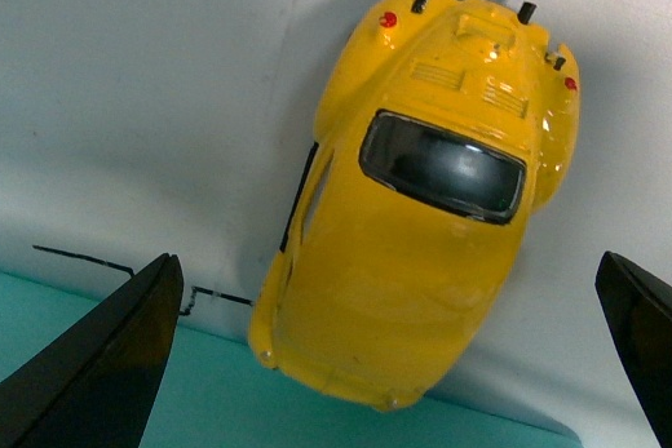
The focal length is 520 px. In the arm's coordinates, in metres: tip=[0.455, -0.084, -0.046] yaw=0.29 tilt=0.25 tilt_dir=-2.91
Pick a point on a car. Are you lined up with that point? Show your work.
Car: at (419, 207)
Spot straight below the gripper: (379, 257)
Gap right in the image: about 0.007 m
Gap up in the image: about 0.019 m
Image right, in the arm's axes = (cos(yaw), sin(yaw)) = (cos(0.29), sin(0.29)) = (0.958, 0.286)
Image up, in the arm's axes = (-sin(yaw), cos(yaw)) = (-0.286, 0.958)
Move = gap right * image right + gap up * image up = 0.007 * (0.958, 0.286) + 0.019 * (-0.286, 0.958) = (0.001, 0.020) m
New position = tip + move = (0.455, -0.084) + (0.001, 0.020) = (0.456, -0.064) m
Length of the move = sqrt(0.001^2 + 0.020^2) = 0.02002 m
Lined up (within 0.02 m)? 0.02002 >= 0.02, so no
